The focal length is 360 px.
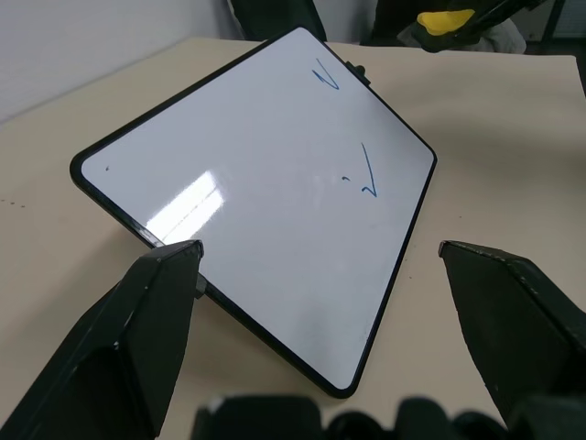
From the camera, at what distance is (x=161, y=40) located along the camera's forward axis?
2.695 feet

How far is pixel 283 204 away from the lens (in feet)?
0.796

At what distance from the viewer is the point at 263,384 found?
218 mm

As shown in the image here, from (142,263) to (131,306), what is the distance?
14 mm

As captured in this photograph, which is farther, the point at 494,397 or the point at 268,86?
the point at 268,86

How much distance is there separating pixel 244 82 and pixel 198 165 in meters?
0.093

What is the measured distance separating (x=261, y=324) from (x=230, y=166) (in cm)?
10.2

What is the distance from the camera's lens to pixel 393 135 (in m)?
0.353

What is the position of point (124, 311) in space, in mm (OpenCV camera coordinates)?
(-30, 16, 63)

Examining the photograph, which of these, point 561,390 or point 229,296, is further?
point 229,296

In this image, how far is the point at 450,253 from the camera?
0.328 feet

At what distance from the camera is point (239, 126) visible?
25.3cm

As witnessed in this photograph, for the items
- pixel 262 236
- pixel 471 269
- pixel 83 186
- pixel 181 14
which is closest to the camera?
pixel 471 269

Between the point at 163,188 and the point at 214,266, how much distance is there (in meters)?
0.053

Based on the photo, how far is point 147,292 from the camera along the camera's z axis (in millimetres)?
67

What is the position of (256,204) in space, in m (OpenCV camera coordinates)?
(-0.023, -0.011, 0.231)

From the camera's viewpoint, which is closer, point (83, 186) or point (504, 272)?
point (504, 272)

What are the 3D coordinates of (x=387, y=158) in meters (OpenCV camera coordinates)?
(0.087, -0.059, 0.329)

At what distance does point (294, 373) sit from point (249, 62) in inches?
9.25

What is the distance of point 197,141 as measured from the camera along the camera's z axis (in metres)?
0.229

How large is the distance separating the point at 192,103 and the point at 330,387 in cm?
19.9

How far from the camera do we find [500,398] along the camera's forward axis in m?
0.075

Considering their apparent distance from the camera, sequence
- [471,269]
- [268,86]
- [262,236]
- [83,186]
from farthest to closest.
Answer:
[268,86] > [262,236] > [83,186] > [471,269]
